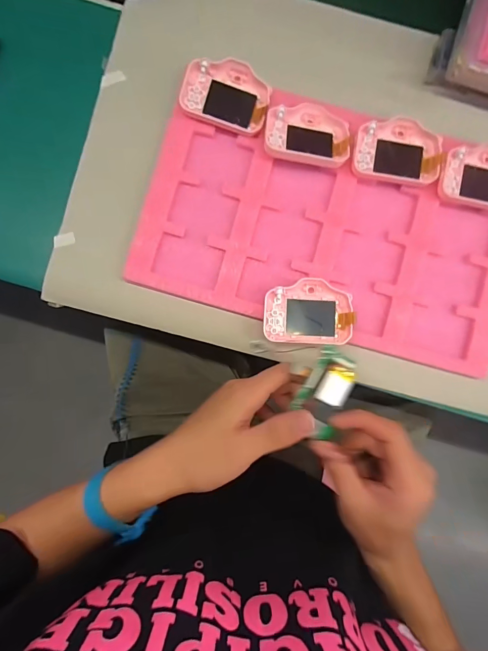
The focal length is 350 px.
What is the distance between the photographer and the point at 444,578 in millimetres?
1261

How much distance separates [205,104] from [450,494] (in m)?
1.469

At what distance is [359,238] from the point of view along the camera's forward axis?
0.353 m

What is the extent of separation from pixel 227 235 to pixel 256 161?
0.080m

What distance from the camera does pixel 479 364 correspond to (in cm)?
34.5

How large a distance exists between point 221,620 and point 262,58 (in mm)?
508

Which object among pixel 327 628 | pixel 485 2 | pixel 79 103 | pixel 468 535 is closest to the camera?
pixel 327 628

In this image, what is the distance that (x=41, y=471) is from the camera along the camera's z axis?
1.354 m

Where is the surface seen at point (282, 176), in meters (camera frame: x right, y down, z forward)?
(0.039, -0.151, 0.354)

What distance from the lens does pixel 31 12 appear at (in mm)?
363

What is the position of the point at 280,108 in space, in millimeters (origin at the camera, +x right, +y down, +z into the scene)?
(36, -211, 342)

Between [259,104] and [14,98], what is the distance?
26.5cm

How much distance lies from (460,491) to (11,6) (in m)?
1.629

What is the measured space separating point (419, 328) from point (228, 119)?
28.5cm

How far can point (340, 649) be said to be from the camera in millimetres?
202

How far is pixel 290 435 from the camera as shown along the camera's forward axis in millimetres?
254

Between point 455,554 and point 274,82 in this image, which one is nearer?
point 274,82

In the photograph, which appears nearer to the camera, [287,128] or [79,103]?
[287,128]

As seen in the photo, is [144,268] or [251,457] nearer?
[251,457]

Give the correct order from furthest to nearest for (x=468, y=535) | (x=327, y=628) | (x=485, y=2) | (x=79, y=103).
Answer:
(x=468, y=535)
(x=79, y=103)
(x=485, y=2)
(x=327, y=628)

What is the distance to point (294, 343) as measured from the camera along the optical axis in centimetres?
33.5

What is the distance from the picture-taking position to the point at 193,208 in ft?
1.149

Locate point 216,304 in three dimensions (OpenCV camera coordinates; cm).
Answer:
(-2.7, -2.1, 34.5)
